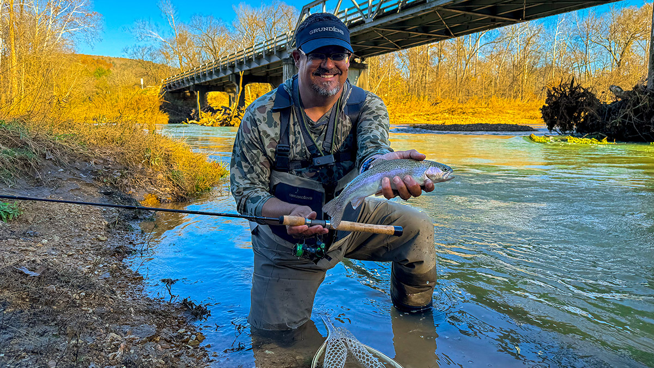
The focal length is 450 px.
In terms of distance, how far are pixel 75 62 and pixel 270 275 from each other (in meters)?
10.2

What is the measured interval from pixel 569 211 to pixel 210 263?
5335 mm

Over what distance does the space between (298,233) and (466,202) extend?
522 centimetres

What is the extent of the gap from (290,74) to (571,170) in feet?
72.2

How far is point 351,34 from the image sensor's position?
23.9 meters

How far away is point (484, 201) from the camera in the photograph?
7672 millimetres

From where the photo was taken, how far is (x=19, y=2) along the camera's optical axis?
36.8 ft

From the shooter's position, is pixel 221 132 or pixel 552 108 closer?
pixel 552 108

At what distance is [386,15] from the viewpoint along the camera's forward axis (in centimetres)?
2106

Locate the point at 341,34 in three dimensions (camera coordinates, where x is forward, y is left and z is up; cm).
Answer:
(347, -11, 115)

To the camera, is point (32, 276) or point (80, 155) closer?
point (32, 276)

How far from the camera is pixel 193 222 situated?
6508 millimetres

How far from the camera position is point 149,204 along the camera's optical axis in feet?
23.2

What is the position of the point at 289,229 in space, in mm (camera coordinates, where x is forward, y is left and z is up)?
(3074, 259, -313)

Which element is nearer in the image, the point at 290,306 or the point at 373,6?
the point at 290,306

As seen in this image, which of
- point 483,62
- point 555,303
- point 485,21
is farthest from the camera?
point 483,62

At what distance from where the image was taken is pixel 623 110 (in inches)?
717

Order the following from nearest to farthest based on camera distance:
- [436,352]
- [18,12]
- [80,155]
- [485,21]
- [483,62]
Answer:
[436,352]
[80,155]
[18,12]
[485,21]
[483,62]

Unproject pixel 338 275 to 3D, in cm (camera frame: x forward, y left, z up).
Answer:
(463, -12, -94)

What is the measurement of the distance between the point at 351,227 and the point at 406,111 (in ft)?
150

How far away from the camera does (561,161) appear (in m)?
13.3

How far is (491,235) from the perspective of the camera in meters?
5.67

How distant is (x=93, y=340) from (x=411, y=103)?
4826 cm
